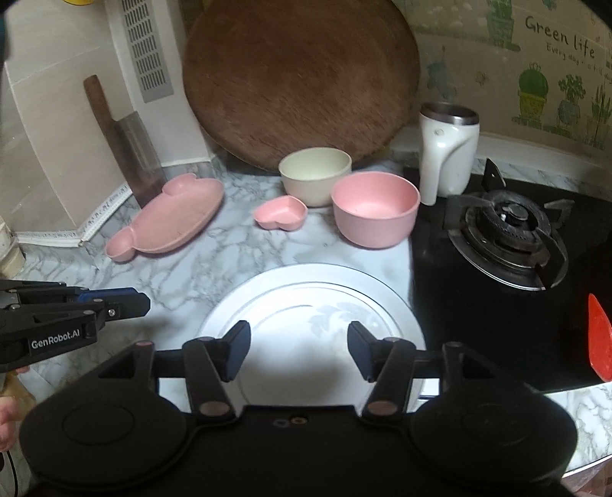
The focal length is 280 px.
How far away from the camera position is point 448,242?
1.100 ft

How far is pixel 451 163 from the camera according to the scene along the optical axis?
337 mm

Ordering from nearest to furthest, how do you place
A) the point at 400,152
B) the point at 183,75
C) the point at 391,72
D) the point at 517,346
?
the point at 517,346, the point at 391,72, the point at 183,75, the point at 400,152

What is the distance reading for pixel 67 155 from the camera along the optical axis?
331 mm

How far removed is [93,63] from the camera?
1.039 feet

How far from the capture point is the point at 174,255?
15.91 inches

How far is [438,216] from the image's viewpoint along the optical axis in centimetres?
37.4

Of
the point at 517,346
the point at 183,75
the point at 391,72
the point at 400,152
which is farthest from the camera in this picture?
the point at 400,152

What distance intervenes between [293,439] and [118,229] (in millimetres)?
545

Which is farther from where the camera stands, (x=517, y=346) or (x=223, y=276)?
(x=223, y=276)

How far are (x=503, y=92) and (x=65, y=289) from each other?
28.51 inches

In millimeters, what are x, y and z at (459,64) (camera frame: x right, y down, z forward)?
(308, -375, 387)

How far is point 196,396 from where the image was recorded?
0.197ft

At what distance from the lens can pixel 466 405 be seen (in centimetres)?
5.2

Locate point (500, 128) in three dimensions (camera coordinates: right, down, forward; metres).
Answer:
(0.424, -0.278, 0.445)

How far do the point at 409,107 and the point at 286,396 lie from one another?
43.6 centimetres

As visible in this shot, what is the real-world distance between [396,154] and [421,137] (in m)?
0.20

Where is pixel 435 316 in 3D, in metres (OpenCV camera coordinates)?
(0.138, 0.058, 0.265)

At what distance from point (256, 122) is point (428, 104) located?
284 millimetres

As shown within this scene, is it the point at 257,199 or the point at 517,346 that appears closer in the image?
the point at 517,346

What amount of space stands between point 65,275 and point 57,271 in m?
0.05

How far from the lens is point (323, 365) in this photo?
242mm

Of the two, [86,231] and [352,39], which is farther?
[86,231]
